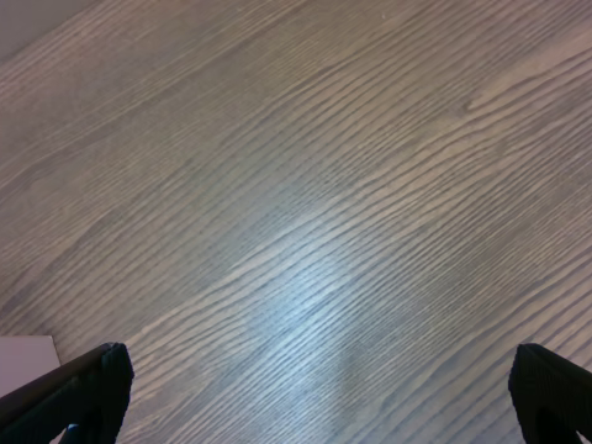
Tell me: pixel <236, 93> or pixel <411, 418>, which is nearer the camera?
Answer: pixel <411, 418>
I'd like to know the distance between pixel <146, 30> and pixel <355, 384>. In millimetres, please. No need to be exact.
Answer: ~437 mm
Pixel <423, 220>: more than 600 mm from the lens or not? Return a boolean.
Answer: false
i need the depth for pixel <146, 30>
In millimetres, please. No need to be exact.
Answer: ~462 mm
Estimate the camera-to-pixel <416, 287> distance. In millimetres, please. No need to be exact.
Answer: ~338 mm
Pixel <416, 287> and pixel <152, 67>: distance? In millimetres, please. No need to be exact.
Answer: ~363 mm
